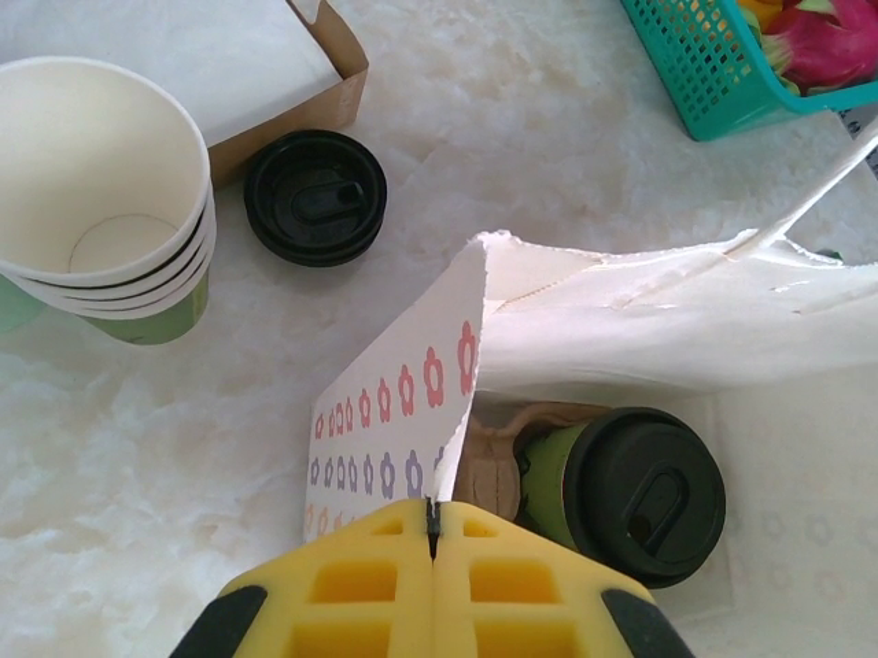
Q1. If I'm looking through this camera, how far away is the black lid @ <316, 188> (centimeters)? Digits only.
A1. 36.1

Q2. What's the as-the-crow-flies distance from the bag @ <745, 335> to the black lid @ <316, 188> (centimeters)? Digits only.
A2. 27.0

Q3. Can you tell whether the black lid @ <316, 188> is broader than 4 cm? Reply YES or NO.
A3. YES

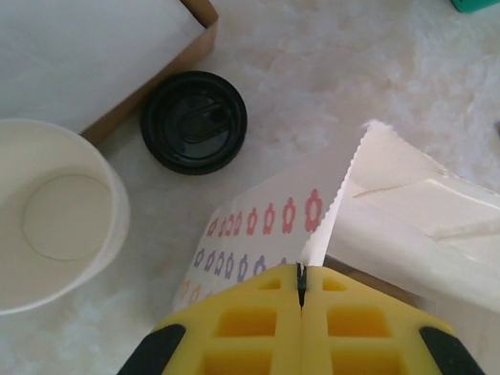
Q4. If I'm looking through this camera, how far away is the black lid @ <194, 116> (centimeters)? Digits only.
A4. 33.9

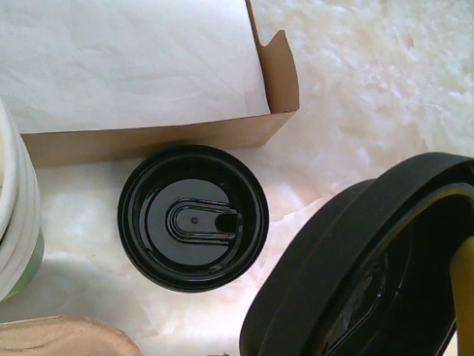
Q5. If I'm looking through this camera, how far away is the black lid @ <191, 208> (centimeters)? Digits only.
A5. 24.0

